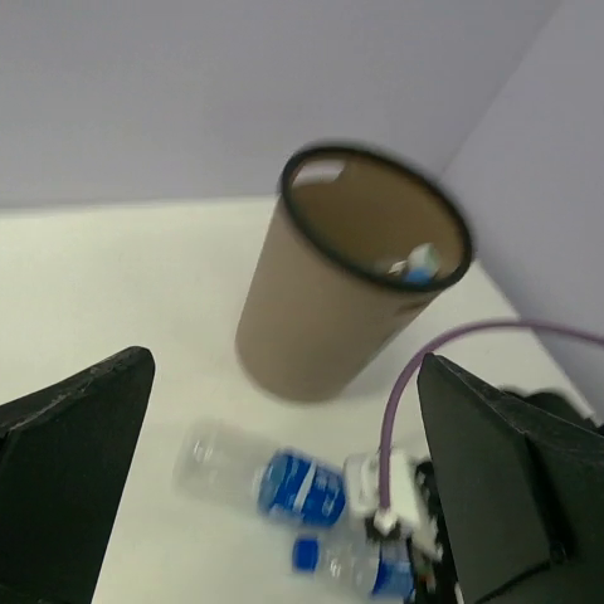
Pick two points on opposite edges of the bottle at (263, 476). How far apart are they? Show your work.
Actual span ≈ 7.3 cm
Endpoints: (252, 510), (275, 444)
Span in the image = √((275 − 252)² + (510 − 444)²) = 70 px
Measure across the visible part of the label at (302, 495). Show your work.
Actual span ≈ 6.0 cm
Endpoints: (295, 522), (312, 459)
Span in the image = √((312 − 295)² + (522 − 459)²) = 65 px
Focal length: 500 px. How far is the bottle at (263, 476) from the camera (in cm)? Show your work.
Depth = focal length × actual span / span in the image = 500 × 7.3 / 70 = 52.1 cm
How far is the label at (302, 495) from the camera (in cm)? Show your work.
Depth = focal length × actual span / span in the image = 500 × 6.0 / 65 = 46.2 cm
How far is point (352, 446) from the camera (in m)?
0.580
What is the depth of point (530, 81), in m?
0.810
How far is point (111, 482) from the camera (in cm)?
12.2
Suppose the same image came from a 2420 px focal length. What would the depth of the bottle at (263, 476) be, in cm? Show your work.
Depth = focal length × actual span / span in the image = 2420 × 7.3 / 70 = 252.4 cm
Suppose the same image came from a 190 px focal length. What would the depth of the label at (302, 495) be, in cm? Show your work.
Depth = focal length × actual span / span in the image = 190 × 6.0 / 65 = 17.5 cm
